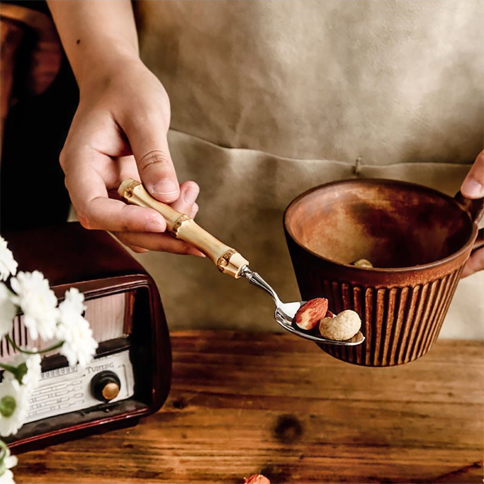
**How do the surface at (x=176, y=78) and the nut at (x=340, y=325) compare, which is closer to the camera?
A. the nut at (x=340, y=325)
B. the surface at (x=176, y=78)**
A

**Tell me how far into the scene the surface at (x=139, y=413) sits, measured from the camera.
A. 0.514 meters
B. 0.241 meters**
A

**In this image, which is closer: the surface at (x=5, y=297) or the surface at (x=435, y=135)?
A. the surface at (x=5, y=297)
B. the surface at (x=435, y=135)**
A

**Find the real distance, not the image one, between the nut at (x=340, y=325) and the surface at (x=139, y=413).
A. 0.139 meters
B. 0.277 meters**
A

